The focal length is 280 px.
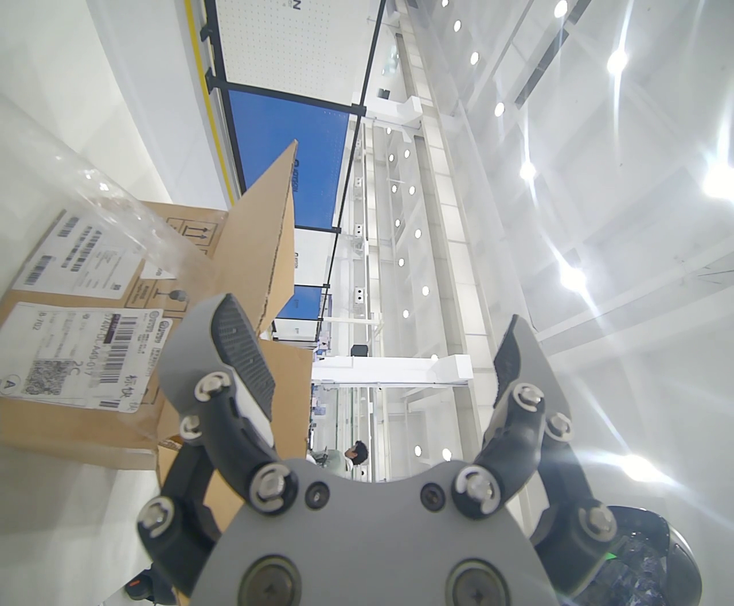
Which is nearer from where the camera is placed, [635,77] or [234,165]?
[234,165]

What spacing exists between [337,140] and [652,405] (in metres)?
4.605

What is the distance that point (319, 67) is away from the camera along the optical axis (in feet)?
6.129

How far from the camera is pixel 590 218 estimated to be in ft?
12.943

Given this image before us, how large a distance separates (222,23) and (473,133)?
20.682 ft

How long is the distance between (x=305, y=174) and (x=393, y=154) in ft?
23.526

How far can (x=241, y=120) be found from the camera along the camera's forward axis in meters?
2.178

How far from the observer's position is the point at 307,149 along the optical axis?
241.6 cm

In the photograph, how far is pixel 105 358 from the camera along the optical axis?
0.640ft

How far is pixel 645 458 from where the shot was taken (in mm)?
3068

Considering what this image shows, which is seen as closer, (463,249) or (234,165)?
(234,165)

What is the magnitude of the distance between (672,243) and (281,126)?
4.398m

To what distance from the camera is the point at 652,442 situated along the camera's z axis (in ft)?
9.941

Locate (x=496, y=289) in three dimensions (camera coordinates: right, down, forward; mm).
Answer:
(2542, -276, 5731)

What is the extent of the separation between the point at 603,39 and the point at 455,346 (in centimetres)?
573.8

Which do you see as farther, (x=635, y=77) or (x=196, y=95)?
(x=635, y=77)

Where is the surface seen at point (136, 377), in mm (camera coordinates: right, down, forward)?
(-177, 55, 194)

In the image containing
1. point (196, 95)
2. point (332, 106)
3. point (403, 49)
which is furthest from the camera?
point (403, 49)

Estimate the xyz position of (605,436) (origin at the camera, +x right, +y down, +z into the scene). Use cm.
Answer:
(316.3, 185.3, 357.1)

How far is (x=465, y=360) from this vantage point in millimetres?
5588

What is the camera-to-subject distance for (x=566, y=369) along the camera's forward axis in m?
4.286

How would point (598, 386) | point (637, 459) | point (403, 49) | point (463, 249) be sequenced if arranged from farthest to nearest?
1. point (403, 49)
2. point (463, 249)
3. point (598, 386)
4. point (637, 459)

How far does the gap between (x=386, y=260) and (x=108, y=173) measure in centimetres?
797.9
